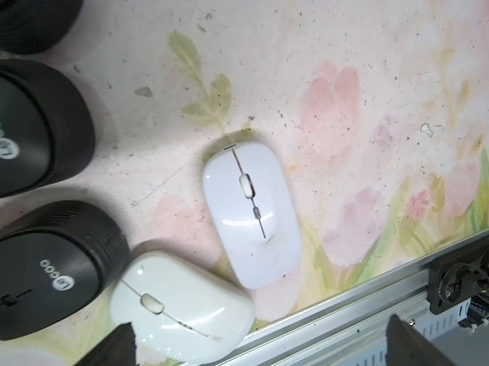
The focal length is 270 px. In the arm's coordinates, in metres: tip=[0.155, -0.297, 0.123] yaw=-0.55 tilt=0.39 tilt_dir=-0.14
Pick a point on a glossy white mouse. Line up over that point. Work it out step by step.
Glossy white mouse: at (248, 196)
Going straight down, the gripper lands at: (213, 224)
Gap right in the picture ≈ 0.024 m
Gap up in the picture ≈ 0.017 m
Picture right, in the arm's axes = (cos(yaw), sin(yaw)) = (cos(-0.55), sin(-0.55)) = (0.853, -0.523)
Picture up, in the arm's axes = (-sin(yaw), cos(yaw)) = (0.523, 0.853)
Move = gap right × picture right + gap up × picture up = 0.024 × (0.853, -0.523) + 0.017 × (0.523, 0.853) = (0.029, 0.002) m
Target = tip + move = (0.155, -0.297) + (0.029, 0.002) = (0.184, -0.295) m
Length of the move = √(0.029² + 0.002²) = 0.029 m
Lined up before moving (within 0.02 m)? 0.029 ≥ 0.02, so no
